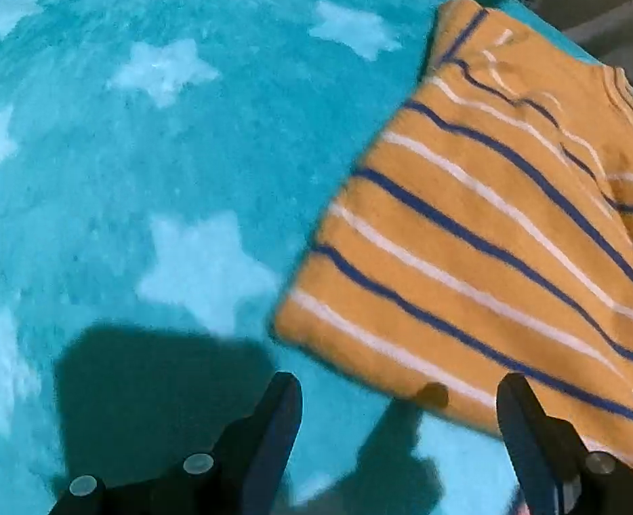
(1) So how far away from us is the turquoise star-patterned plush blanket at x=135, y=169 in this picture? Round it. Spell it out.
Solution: eighteen centimetres
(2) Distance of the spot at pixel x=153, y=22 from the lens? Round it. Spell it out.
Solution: twenty-one centimetres
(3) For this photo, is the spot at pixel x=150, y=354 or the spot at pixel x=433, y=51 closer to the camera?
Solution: the spot at pixel x=150, y=354
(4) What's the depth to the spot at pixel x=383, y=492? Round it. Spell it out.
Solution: fifteen centimetres
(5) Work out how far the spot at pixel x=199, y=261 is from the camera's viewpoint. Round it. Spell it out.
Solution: seventeen centimetres
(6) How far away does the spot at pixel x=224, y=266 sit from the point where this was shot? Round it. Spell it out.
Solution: seventeen centimetres
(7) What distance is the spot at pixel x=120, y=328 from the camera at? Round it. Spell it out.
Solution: sixteen centimetres
